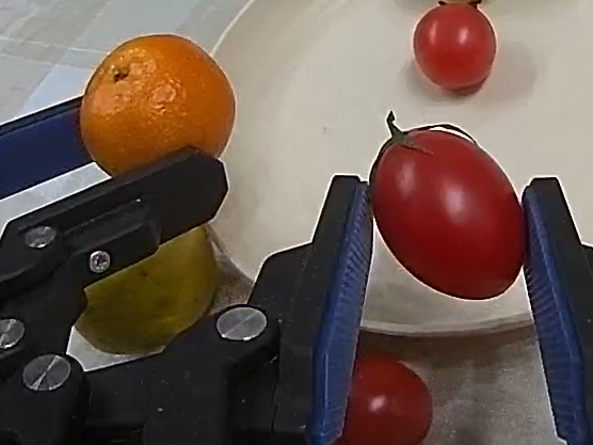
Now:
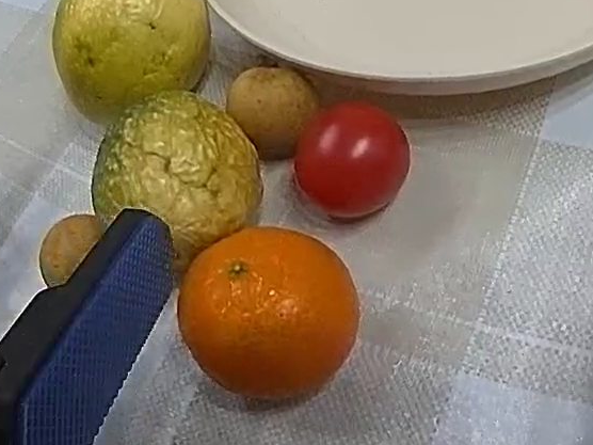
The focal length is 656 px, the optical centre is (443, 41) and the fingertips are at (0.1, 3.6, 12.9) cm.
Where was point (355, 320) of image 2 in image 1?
out of view
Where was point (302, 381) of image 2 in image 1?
out of view
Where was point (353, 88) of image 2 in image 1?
[369, 341]
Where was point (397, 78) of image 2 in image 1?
[416, 330]
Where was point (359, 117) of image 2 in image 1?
[375, 377]
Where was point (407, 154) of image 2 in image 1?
[431, 407]
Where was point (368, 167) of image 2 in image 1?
[386, 433]
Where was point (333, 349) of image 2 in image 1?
out of view
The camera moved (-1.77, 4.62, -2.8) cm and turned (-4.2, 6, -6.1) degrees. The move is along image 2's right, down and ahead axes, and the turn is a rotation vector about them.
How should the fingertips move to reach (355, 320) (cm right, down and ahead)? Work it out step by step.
In image 1: out of view, so can't triangulate
Depth by eye ≈ 13.9 cm
Right of the camera ≈ -2.0 cm
Down from the camera ≈ 6.4 cm
From the fingertips = (right, down, depth) - fingertips = (-2.0, 6.4, 13.9) - (0.1, 3.6, 12.9) = (-2.1, 2.8, 1.0) cm
Would closing now pinch that exact spot? no
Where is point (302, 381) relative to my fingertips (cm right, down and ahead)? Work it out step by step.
In image 1: out of view, so can't triangulate
Depth by eye ≈ 12.6 cm
Right of the camera ≈ -3.1 cm
Down from the camera ≈ 7.4 cm
From the fingertips = (right, down, depth) - fingertips = (-3.1, 7.4, 12.6) - (0.1, 3.6, 12.9) = (-3.2, 3.8, -0.3) cm
Would closing now pinch that exact spot? no
